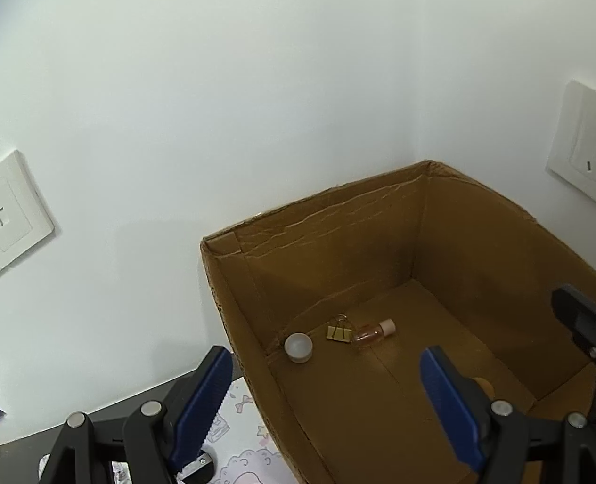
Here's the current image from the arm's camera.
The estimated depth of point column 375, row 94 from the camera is 26.5 cm.
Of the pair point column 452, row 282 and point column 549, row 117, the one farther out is point column 452, row 282.
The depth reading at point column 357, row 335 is 35.7 cm.
